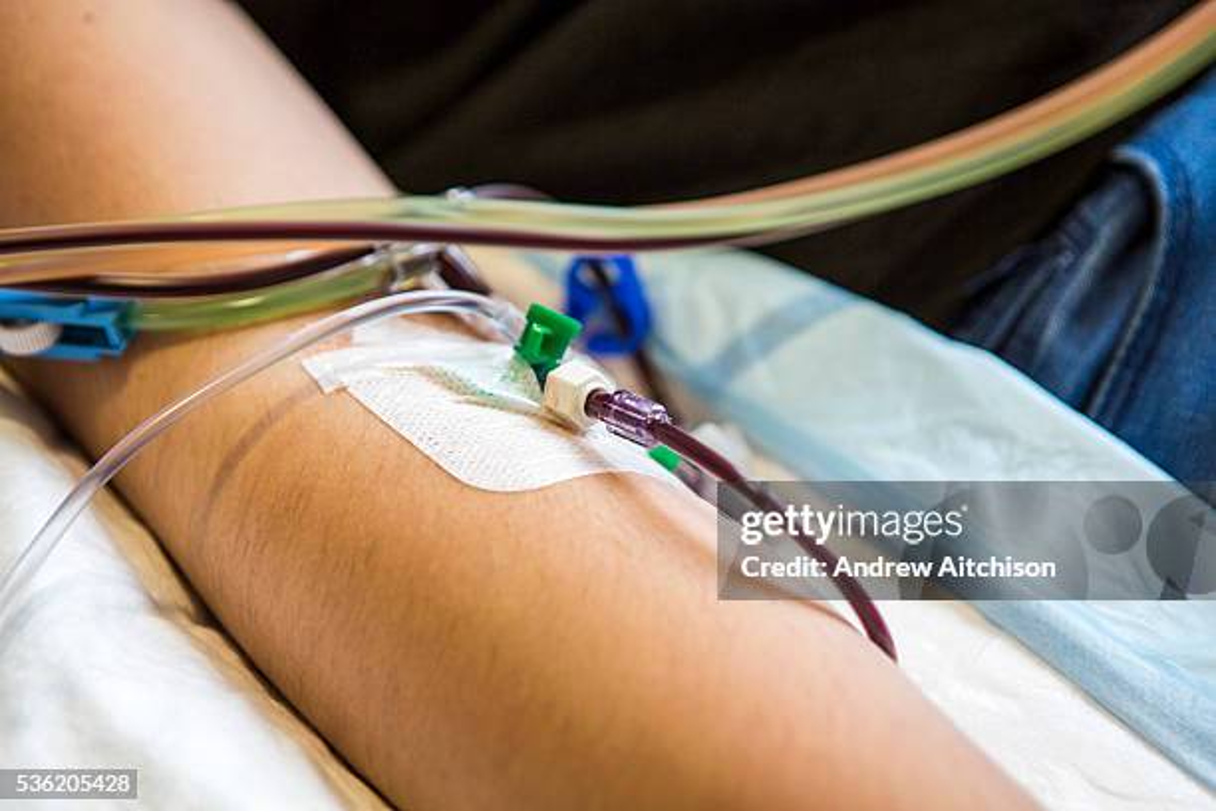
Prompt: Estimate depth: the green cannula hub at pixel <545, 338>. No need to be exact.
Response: 35 cm

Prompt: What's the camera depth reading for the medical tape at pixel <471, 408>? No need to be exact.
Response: 35 cm

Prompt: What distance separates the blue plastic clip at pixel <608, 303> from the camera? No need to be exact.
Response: 47 cm

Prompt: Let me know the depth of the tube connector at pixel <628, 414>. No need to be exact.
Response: 33 cm

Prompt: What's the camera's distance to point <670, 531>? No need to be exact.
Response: 33 cm

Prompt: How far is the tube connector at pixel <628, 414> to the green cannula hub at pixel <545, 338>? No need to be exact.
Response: 3 cm

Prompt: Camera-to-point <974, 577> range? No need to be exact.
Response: 40 cm

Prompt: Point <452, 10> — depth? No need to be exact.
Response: 47 cm

